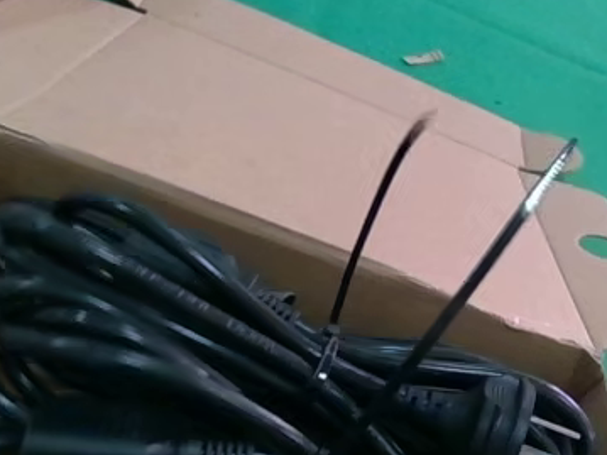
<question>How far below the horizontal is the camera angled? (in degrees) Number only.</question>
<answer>46</answer>
